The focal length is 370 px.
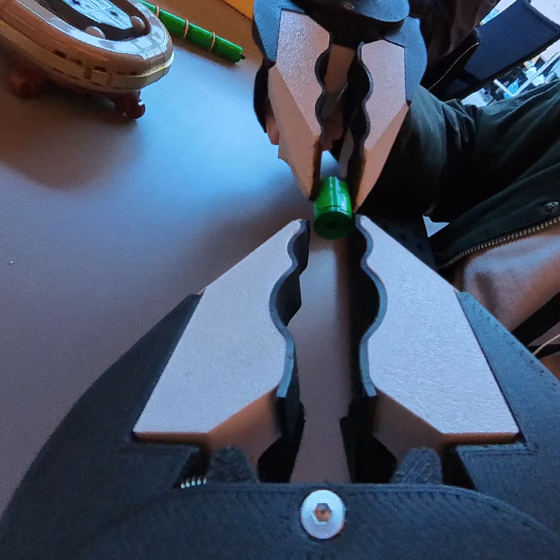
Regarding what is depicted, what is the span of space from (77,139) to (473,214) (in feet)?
1.091

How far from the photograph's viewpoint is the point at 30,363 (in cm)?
17.2

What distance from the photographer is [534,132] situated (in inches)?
12.65

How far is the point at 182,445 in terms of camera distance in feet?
0.223

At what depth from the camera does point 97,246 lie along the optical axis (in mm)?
213

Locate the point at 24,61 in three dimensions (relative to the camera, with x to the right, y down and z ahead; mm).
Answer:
(-139, -125, 224)

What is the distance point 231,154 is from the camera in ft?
1.013

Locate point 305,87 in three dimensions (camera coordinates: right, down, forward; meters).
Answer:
(0.013, -0.087, 0.160)

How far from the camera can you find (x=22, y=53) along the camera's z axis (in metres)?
0.214

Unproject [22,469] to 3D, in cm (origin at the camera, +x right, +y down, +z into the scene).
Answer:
(-8.8, 6.6, 15.4)

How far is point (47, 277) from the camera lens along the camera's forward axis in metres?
0.193

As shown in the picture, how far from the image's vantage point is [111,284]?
205 mm

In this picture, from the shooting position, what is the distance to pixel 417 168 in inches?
13.24
